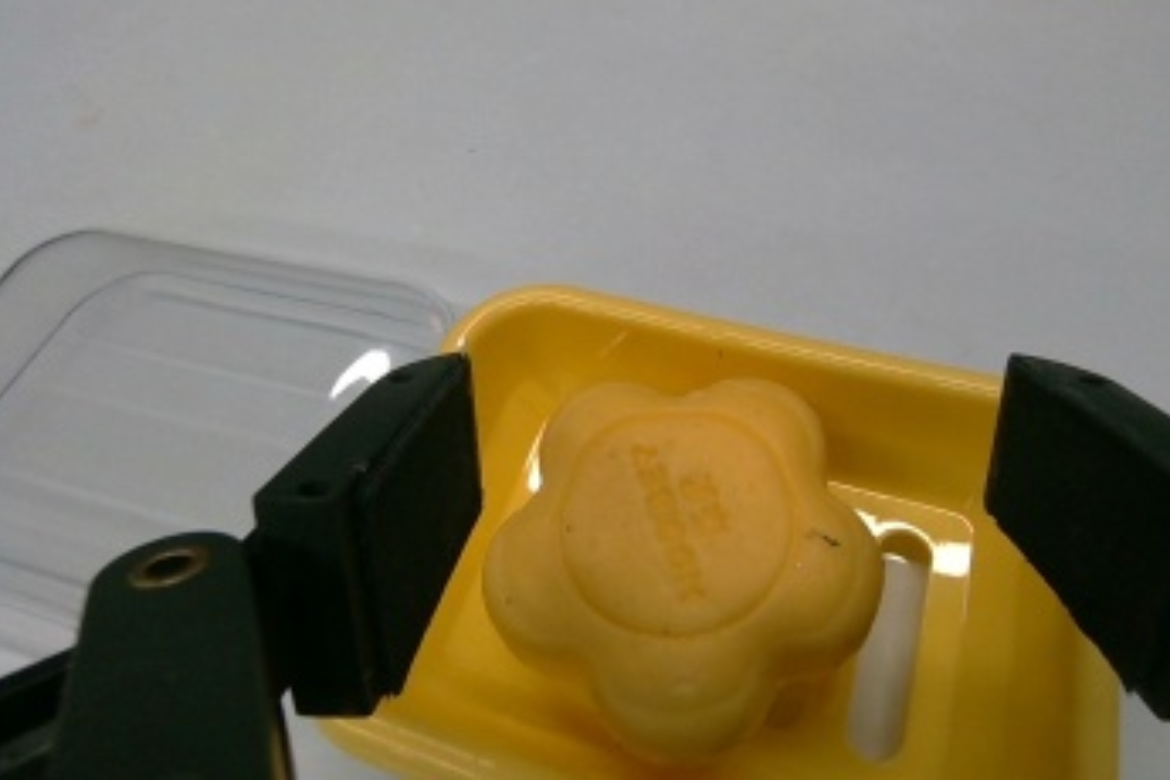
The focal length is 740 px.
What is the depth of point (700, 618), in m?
0.108
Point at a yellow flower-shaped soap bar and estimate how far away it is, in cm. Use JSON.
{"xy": [683, 571], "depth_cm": 11.1}
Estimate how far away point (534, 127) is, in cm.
23.7
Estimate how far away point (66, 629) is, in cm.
16.3
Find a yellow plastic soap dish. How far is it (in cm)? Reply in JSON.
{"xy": [1002, 713], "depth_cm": 12.7}
